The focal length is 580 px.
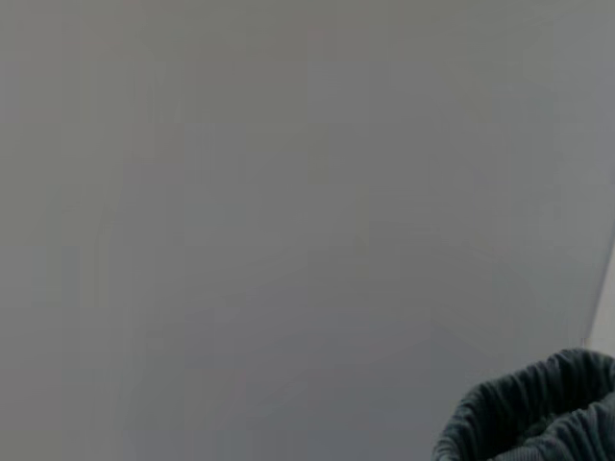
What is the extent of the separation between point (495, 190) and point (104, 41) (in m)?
0.259

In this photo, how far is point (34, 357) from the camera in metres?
0.389

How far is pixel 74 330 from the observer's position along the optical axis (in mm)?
388

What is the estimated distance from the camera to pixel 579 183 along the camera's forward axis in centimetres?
39.5

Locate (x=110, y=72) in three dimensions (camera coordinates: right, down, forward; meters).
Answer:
(-0.116, -0.092, 0.337)

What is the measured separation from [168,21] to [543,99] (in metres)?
0.236

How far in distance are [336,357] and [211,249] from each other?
121 mm

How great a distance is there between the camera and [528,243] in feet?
1.327

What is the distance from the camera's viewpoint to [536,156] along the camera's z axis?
15.21 inches

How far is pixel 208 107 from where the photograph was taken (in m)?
0.352

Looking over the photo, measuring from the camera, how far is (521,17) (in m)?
0.359

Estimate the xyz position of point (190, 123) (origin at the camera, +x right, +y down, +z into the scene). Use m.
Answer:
(-0.075, -0.066, 0.354)

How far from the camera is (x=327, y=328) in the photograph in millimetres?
411

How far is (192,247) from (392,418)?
7.80 inches

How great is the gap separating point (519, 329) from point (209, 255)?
0.747ft

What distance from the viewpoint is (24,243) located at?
36.1 centimetres

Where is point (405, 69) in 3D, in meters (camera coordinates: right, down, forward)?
(0.057, -0.101, 0.361)

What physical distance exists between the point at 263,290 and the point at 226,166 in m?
0.090
